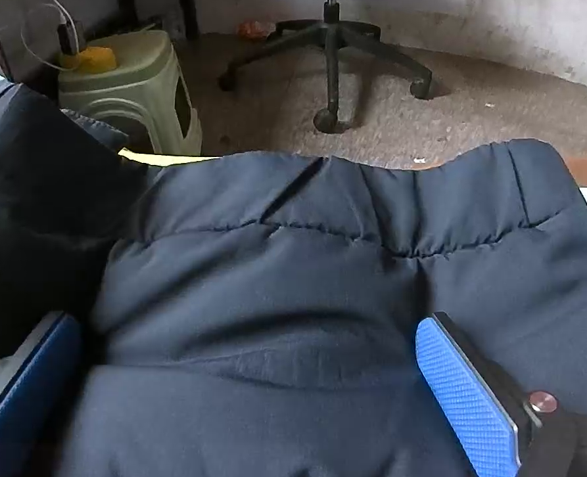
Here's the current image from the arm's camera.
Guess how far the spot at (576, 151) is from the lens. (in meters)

About 1.042 m

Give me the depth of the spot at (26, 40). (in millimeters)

About 933 mm

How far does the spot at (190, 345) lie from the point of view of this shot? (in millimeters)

About 105 mm

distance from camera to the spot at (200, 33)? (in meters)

About 1.523 m

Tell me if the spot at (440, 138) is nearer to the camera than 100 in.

Yes

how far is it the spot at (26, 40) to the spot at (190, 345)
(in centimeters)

About 130.7 cm

